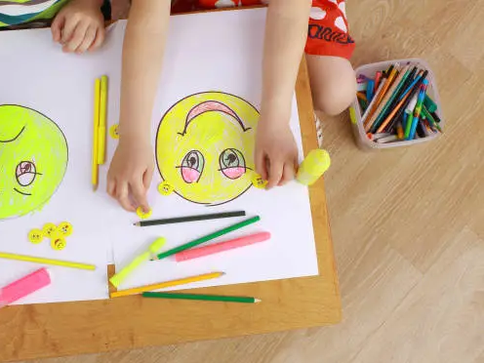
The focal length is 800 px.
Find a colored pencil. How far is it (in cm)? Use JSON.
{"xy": [199, 297], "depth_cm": 116.2}
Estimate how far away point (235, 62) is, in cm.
122.6
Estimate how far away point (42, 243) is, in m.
1.176
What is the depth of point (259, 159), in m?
1.189
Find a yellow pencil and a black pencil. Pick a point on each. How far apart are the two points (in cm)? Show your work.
Yellow pencil: pixel (166, 284), depth: about 116.4 cm
Black pencil: pixel (189, 219), depth: about 117.9 cm
Offset in the image plane: about 10.0 cm
Depth offset = 117.9 - 116.4 = 1.5 cm
Total distance = sqrt(offset in the image plane^2 + depth offset^2) = sqrt(10.0^2 + 1.5^2) = 10.1 cm
